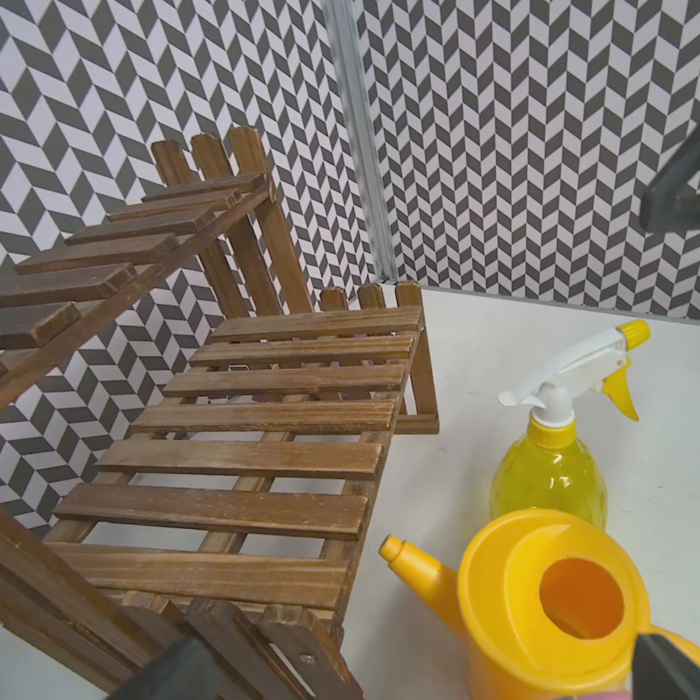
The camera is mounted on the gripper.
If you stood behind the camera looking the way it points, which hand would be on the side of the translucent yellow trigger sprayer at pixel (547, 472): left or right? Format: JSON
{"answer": "right"}
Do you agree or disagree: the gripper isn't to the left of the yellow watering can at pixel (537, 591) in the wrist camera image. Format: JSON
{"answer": "disagree"}
